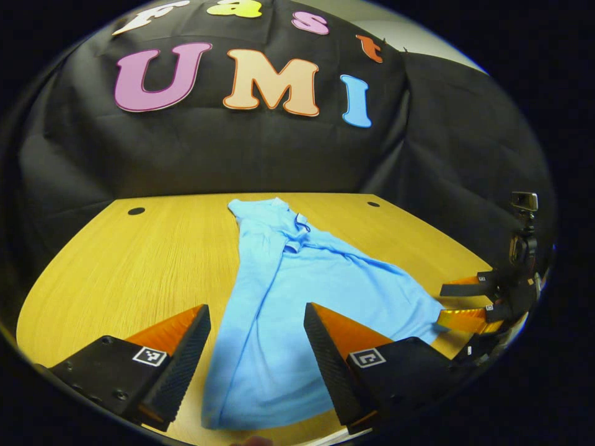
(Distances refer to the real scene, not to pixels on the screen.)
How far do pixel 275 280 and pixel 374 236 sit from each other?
0.307 m

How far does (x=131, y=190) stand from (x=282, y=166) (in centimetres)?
54.4

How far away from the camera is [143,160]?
457 mm

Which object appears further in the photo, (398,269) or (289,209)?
(289,209)

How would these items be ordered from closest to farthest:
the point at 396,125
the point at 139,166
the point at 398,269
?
1. the point at 398,269
2. the point at 139,166
3. the point at 396,125

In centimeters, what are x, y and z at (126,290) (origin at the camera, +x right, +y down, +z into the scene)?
(-24.4, 11.5, 19.2)

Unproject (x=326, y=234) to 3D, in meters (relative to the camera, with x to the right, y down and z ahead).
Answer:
(0.061, 0.026, 0.404)

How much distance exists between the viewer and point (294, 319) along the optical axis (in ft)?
0.719

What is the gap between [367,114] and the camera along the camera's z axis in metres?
0.697

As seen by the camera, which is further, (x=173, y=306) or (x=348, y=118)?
(x=348, y=118)

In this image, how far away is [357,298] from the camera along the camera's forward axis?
0.266 meters

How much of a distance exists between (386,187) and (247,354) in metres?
1.002

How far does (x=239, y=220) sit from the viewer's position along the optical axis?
1.410ft

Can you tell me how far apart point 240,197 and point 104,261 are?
47.5 centimetres

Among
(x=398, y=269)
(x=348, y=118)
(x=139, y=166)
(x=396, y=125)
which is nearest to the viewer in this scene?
(x=398, y=269)

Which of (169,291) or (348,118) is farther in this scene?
(348,118)

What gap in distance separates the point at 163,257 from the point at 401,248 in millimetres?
515

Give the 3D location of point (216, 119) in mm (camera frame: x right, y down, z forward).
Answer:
(-232, -367, 498)

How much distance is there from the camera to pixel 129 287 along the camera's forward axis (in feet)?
0.656

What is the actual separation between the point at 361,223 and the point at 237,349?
1.570 feet

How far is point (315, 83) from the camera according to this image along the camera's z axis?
0.546 m

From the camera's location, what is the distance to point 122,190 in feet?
1.536

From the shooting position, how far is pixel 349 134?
71.3cm
